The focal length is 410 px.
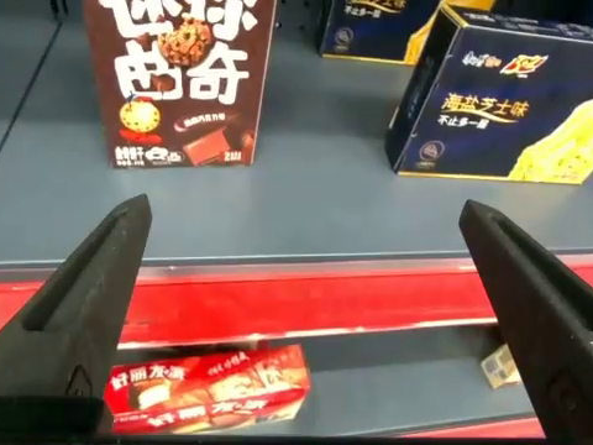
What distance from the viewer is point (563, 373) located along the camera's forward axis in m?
0.080

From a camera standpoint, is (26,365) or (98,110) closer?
(26,365)

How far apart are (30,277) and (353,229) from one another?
0.177m

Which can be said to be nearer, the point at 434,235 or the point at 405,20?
the point at 434,235

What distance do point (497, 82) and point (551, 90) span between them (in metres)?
0.041

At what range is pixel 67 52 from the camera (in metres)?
0.328

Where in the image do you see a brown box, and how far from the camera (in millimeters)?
[177,80], 214 millimeters

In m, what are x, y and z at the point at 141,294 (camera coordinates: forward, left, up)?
(0.204, 0.079, -0.037)

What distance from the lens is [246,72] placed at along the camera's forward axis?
8.86 inches

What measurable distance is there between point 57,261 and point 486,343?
2.364 ft

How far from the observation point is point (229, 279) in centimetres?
21.4

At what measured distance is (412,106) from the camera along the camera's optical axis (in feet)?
0.902

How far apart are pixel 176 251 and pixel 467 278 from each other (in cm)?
17.7

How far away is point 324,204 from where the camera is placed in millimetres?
260

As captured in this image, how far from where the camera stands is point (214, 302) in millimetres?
216

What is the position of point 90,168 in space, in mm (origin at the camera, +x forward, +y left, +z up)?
(242, 126, 33)

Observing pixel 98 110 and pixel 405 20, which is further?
pixel 405 20

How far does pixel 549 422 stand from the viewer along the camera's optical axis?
83 mm
